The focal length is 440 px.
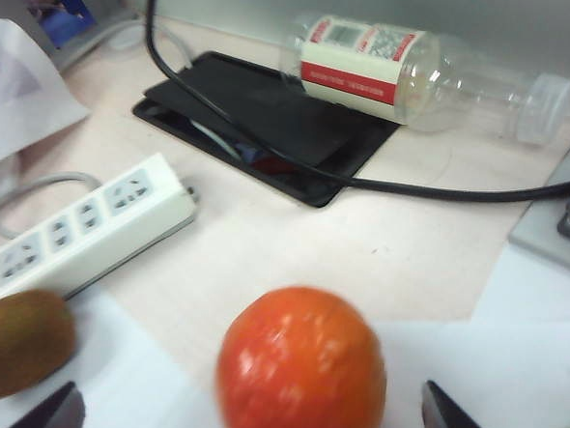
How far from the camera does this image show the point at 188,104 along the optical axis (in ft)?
1.369

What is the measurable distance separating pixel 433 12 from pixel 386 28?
3.6cm

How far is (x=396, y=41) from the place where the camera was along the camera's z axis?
0.967 feet

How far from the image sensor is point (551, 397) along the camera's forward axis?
7.76 inches

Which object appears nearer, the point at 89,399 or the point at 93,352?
the point at 89,399

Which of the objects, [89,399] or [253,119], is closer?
[89,399]

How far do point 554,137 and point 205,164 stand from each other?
0.257m

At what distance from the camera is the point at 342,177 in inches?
12.09

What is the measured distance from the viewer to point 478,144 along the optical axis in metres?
0.301

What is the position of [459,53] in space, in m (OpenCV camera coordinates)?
(0.112, -0.103, 0.281)

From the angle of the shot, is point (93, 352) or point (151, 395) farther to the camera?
point (93, 352)

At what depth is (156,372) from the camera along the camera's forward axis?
0.265 metres

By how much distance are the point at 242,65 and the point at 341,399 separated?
369mm

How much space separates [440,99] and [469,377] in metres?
0.178

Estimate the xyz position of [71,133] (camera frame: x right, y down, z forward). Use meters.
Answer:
(-0.226, -0.085, 0.471)

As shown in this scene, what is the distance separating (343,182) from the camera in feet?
1.008

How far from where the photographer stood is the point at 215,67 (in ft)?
1.498
